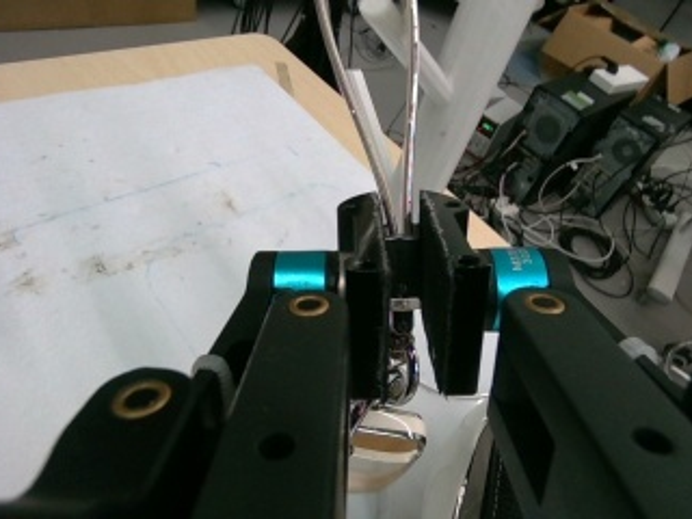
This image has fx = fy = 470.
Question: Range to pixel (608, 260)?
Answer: 1.406 meters

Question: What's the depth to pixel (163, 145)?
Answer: 0.378 meters

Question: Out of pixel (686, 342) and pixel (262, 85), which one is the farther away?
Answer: pixel (686, 342)

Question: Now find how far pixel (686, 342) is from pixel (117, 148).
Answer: 1.262 meters

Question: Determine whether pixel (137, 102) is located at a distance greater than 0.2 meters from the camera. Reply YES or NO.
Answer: YES

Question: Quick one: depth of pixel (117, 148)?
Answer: 0.365 meters

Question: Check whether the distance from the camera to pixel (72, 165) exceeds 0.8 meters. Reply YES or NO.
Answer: NO

